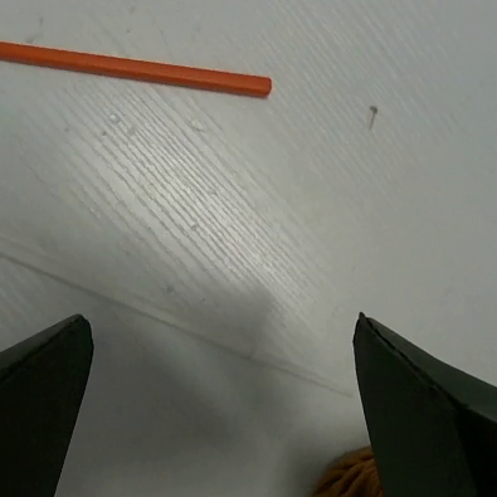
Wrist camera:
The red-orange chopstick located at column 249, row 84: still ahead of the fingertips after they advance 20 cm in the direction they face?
no
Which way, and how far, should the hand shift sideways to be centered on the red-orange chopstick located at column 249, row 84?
The off-center distance of the red-orange chopstick located at column 249, row 84 from the gripper centerline is 0.8 cm to the right.
